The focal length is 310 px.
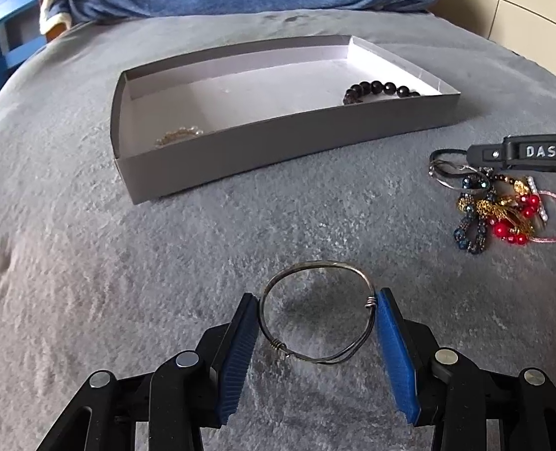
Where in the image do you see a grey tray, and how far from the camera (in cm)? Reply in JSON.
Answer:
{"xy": [294, 133], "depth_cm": 19.5}

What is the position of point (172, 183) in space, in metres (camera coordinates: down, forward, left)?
(-0.026, 0.184, 0.066)

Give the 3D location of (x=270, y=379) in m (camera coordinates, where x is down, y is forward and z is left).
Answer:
(0.063, 0.115, 0.005)

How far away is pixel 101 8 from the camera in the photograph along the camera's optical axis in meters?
0.653

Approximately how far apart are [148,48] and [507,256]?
0.592 meters

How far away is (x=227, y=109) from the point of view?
0.267 m

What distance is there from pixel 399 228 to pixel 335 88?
19.5cm

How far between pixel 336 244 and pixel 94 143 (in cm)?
23.4

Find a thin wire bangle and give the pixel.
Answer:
(314, 264)

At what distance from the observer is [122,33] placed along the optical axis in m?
0.595

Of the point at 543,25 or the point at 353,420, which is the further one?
the point at 543,25

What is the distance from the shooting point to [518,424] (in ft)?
0.148

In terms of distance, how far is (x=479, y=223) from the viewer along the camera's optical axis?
6.63 inches

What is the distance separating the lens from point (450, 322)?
0.417ft

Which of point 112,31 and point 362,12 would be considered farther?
point 362,12

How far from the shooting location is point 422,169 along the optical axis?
0.208 meters

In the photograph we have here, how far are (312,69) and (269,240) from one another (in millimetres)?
263

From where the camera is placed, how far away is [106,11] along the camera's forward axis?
66.7 cm

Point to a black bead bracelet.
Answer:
[380,89]

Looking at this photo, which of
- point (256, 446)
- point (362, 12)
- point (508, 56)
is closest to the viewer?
point (256, 446)
